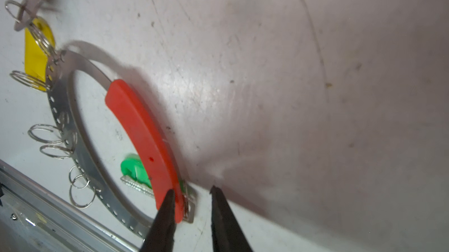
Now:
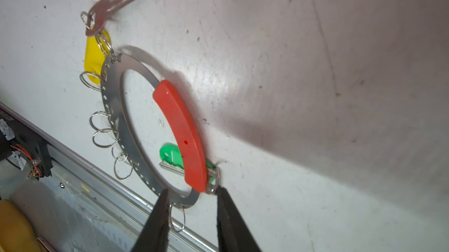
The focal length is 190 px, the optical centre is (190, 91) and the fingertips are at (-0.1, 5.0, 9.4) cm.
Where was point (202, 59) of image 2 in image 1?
[159, 50]
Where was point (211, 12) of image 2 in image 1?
out of view
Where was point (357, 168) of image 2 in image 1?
[357, 178]
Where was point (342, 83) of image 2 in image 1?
[333, 70]
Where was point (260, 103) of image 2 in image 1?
[233, 102]
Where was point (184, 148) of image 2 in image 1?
[150, 167]
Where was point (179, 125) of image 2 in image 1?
[140, 137]
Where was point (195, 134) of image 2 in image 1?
[161, 148]
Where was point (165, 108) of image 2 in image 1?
[121, 116]
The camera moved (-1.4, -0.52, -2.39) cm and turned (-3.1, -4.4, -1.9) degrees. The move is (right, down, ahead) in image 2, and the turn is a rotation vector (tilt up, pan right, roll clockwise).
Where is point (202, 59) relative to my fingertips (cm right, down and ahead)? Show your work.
Match in image 1: (159, 50)
Lens distortion: small
Corrected for the turn = (159, 50) rotated by (3.1, 4.4, 1.9) degrees = (175, 39)
Disparity in x = 175 − 202 = -27 px
Pixels from centre = 175 − 190 = -15 px
Depth = (focal length × move right − pixels from centre × move ahead) ÷ disparity = (190 × (-1.4) − (-15) × (-2.39)) ÷ (-27) = (-266 − 35.85) ÷ (-27) = -301.85 ÷ (-27) = 11.2 cm
Right of the camera = (x − centre x) × depth ÷ focal length = (202 − 190) × 11.2 ÷ 190 = 0.7 cm
Down from the camera = (y − centre y) × depth ÷ focal length = (59 − 91) × 11.2 ÷ 190 = -1.9 cm
From the fingertips = (right, down, depth) − fingertips = (0.7, -1.9, 11.2) − (-0.1, 5.0, 9.4) = (0.8, -6.9, 1.8) cm
Between the fingers? no
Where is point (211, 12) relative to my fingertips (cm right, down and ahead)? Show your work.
Match in image 1: out of view, so can't triangulate
Depth by eye ≈ 9.9 cm
Right of the camera ≈ 1.1 cm
Down from the camera ≈ -3.9 cm
From the fingertips = (right, down, depth) − fingertips = (1.1, -3.9, 9.9) − (-0.1, 5.0, 9.4) = (1.2, -8.9, 0.5) cm
Between the fingers? no
